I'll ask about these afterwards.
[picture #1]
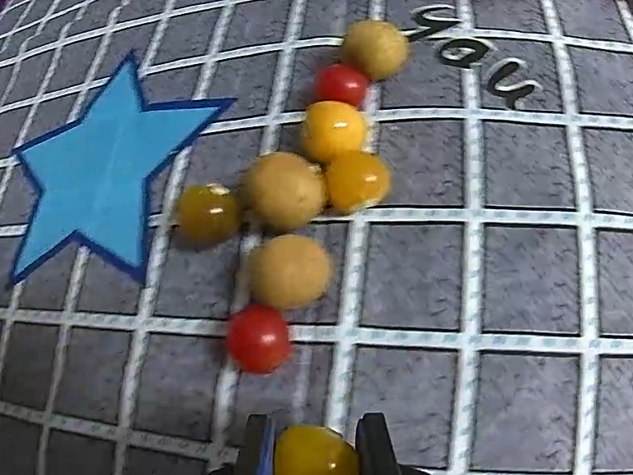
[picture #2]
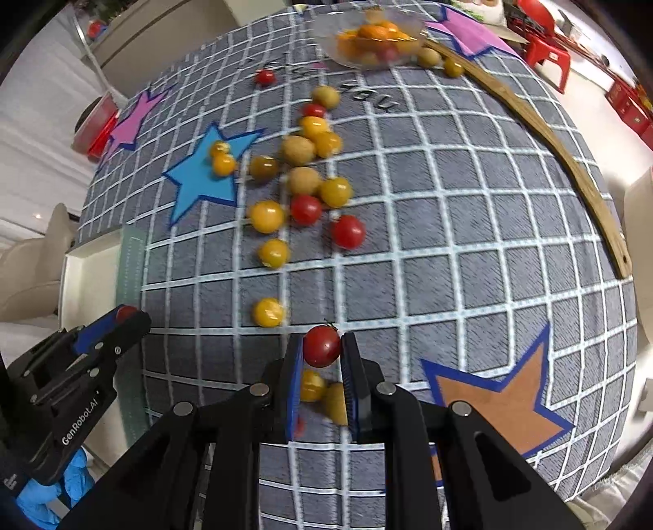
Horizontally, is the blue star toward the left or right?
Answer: left
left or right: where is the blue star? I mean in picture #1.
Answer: left
